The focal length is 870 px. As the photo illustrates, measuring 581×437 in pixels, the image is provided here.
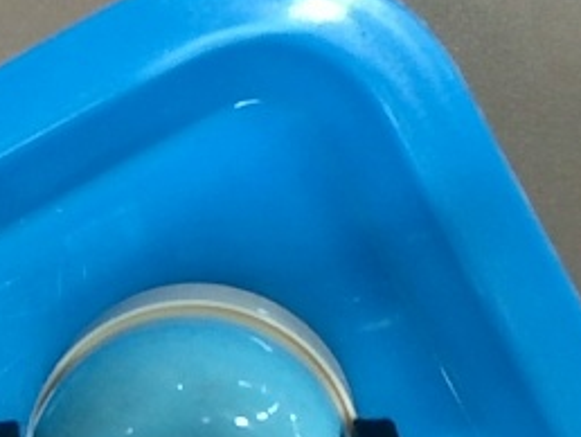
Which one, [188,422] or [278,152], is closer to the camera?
[188,422]

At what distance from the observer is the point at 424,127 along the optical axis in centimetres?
14.0

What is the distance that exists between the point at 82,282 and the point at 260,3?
0.226 ft

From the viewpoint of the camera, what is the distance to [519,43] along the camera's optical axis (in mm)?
171

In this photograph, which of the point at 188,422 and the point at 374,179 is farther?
the point at 374,179

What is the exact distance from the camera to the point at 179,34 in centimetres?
13.6

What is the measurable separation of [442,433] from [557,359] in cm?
3.9

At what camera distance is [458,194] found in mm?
143

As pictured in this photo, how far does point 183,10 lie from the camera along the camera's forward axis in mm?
135

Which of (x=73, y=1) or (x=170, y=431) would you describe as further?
(x=73, y=1)

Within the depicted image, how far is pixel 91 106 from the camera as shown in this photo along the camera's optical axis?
13.8 centimetres

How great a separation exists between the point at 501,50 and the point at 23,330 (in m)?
0.11

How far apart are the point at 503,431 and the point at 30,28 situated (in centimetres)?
11.9

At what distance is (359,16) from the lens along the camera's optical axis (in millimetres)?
136

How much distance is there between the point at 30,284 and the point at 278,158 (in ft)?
0.18

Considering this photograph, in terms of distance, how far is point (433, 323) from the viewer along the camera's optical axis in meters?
0.17

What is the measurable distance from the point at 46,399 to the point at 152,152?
0.05m

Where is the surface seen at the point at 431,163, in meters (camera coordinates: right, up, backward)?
(0.022, 0.009, -0.142)

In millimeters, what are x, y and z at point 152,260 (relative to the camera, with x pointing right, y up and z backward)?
(-27, -8, -171)

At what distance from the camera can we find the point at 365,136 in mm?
154

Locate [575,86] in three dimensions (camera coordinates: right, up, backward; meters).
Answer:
(0.056, 0.026, -0.173)
